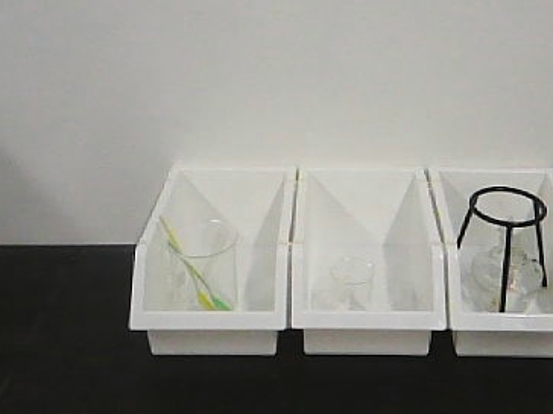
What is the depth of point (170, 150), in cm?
91.1
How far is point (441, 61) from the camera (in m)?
0.863
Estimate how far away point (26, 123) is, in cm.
90.6
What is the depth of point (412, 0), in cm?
83.8
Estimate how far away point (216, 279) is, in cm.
88.2
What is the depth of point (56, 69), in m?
0.875
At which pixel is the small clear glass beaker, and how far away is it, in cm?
(350, 276), 88.5 cm
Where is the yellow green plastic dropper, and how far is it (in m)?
(207, 294), 0.840 m
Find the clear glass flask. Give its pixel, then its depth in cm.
(485, 250), 94.7 cm
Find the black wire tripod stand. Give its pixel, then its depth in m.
(506, 207), 0.920 m
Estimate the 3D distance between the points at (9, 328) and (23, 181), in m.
0.199
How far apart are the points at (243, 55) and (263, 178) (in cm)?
15.5
